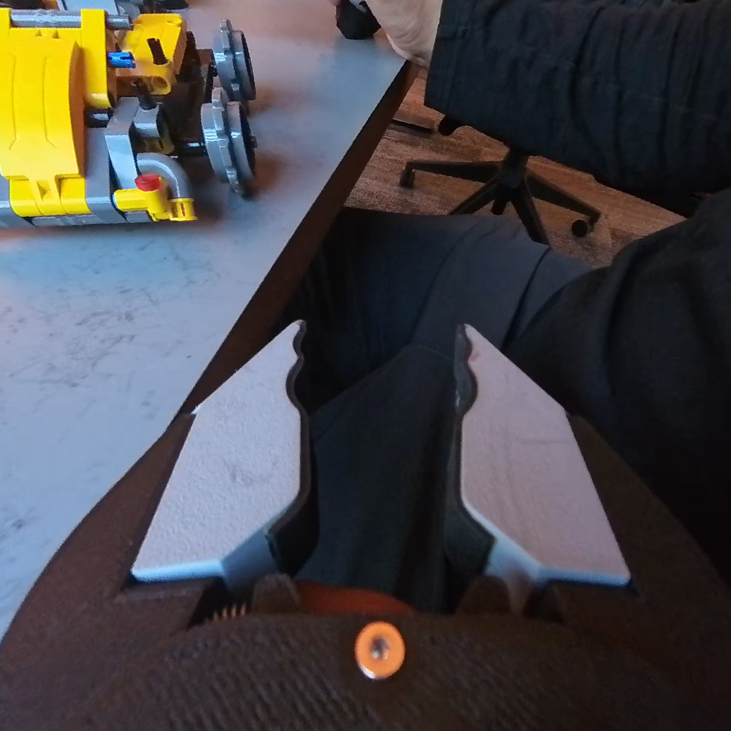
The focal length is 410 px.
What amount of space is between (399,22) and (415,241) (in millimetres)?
145

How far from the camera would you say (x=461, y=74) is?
0.931 ft

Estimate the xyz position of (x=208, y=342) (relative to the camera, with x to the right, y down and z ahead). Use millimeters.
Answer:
(-54, -8, 144)

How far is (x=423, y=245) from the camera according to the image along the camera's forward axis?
0.33 metres

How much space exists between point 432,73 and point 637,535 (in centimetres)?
32.7

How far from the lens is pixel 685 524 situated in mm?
121

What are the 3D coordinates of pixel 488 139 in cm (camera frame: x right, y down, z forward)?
(50.1, -91.5, 162.6)

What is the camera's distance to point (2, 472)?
114 millimetres

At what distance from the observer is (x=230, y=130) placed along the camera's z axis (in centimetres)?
16.6

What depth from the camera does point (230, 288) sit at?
0.16 m

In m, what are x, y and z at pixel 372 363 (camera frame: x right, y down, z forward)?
(0.006, -0.001, 0.312)

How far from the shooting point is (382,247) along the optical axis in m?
0.33

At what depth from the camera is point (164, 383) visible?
0.439ft

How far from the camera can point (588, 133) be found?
0.28 metres

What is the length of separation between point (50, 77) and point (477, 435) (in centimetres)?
17.8

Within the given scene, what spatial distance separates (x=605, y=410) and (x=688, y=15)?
265 mm

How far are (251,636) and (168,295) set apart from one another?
5.24 inches

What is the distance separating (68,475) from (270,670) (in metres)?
0.10
